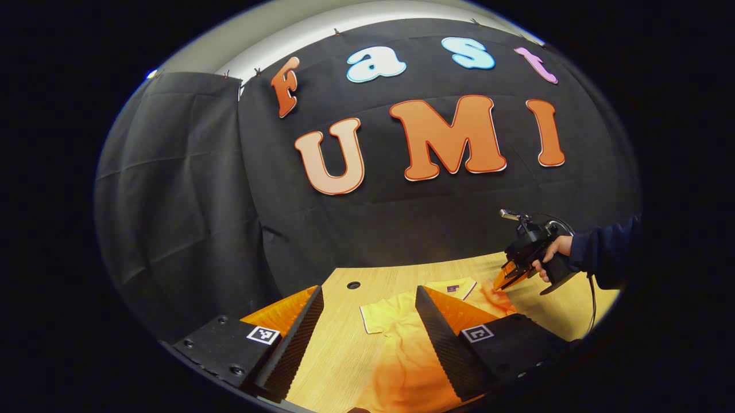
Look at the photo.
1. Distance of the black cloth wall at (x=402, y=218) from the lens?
684 mm
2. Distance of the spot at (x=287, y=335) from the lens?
76 mm
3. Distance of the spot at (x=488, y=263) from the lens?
581 mm
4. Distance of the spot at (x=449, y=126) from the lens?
521 mm
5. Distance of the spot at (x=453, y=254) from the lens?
665 mm
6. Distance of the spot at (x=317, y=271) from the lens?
838 mm
